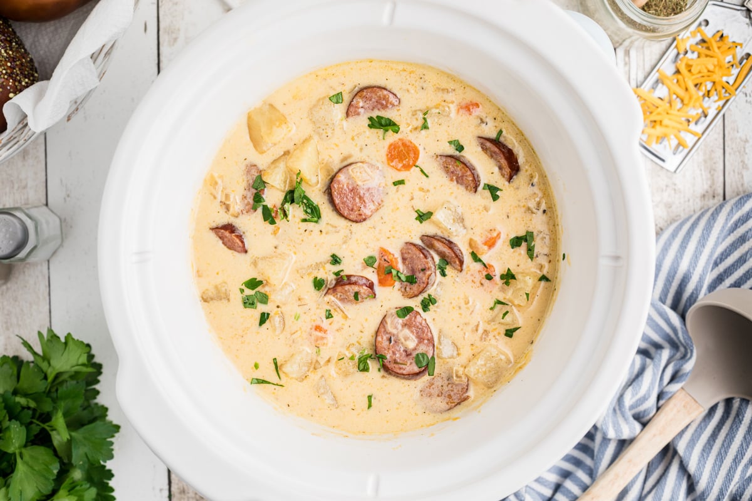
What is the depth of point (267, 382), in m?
0.755
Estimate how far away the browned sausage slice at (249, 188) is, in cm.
73.6
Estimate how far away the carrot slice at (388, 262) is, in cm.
73.1
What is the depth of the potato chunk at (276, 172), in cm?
72.9
